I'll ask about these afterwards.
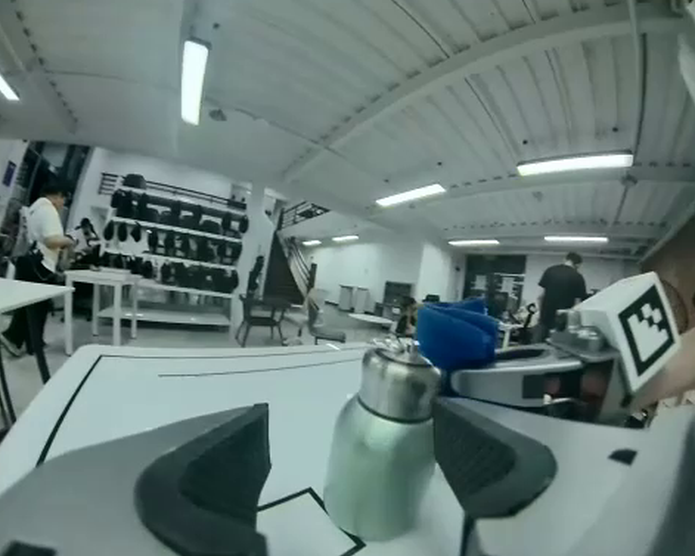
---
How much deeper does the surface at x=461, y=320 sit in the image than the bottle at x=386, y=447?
0.2 feet
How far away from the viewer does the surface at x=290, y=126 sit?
8.1 feet
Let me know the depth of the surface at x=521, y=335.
9.4 feet
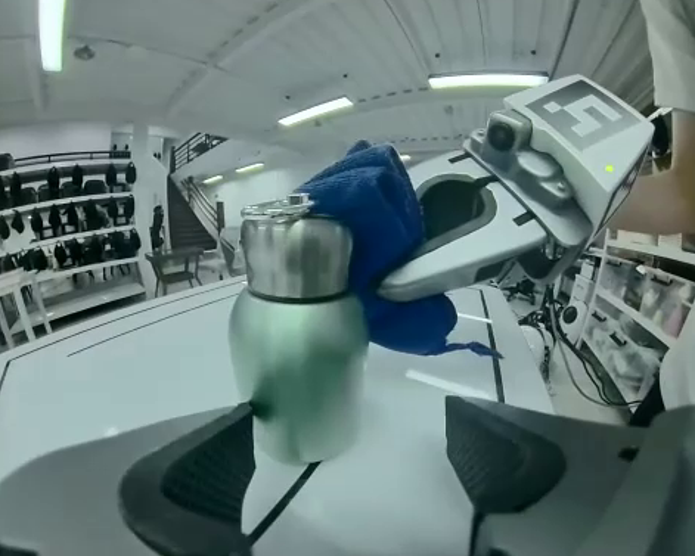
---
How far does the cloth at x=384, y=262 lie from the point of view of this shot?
0.4 feet
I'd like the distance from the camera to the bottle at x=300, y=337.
0.3 feet
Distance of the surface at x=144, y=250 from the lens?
7.9 feet
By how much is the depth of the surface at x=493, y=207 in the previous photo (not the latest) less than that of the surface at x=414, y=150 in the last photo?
3.1 feet
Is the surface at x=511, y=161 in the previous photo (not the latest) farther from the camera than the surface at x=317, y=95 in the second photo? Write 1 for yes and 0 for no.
0
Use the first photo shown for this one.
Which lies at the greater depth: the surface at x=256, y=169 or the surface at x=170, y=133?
the surface at x=256, y=169
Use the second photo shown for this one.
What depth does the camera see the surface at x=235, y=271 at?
7.4 feet
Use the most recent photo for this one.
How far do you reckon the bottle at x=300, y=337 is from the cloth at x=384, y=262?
0.2 feet
